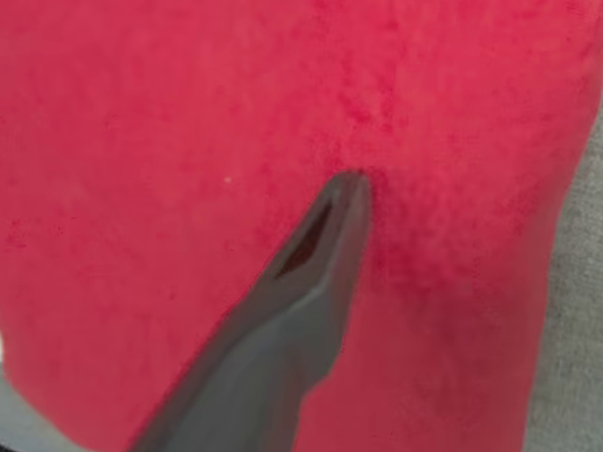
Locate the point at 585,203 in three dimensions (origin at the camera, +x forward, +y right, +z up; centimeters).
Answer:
(12.2, 5.7, 0.4)

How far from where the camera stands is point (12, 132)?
160 mm

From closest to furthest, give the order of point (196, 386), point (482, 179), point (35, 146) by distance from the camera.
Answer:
point (196, 386) → point (482, 179) → point (35, 146)

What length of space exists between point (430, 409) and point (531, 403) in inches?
0.92

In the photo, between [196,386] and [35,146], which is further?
[35,146]

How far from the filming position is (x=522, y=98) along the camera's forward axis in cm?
11.1

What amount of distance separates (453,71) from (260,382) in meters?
0.067

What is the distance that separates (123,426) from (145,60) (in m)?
0.083

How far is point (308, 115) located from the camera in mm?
132

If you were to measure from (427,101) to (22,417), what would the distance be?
14.7cm

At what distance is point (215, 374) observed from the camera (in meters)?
0.077

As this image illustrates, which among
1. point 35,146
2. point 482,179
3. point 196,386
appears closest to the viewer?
point 196,386

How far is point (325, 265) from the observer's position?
0.295 feet

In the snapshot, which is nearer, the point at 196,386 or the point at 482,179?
the point at 196,386

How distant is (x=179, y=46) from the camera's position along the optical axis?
0.142 metres

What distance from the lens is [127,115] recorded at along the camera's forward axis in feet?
0.467

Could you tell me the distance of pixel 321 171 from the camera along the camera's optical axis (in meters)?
0.132

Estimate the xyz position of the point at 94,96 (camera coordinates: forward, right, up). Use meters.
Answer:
(0.144, -0.041, 0.027)

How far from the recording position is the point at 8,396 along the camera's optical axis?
0.205 meters

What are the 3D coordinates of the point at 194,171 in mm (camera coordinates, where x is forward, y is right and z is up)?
(139, -21, 11)

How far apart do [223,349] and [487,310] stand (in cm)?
6.4

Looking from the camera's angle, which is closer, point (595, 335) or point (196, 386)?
point (196, 386)
